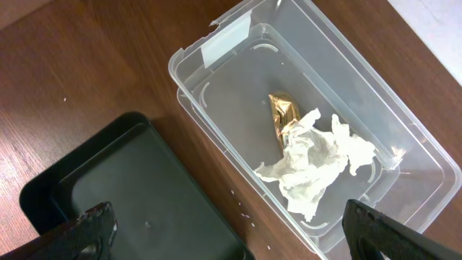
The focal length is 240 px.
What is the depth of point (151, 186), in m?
0.335
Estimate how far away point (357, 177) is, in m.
0.356
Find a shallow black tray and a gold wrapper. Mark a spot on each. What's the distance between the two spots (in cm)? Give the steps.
Shallow black tray: pixel (123, 169), depth ≈ 33.6 cm
Gold wrapper: pixel (284, 108), depth ≈ 33.3 cm
Difference across the image ≈ 24.7 cm
Depth difference = 33.6 - 33.3 = 0.3 cm
Straight-line distance = √(difference across the image² + depth difference²) = √(24.7² + 0.3²) = 24.7 cm
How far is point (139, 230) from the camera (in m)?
0.327
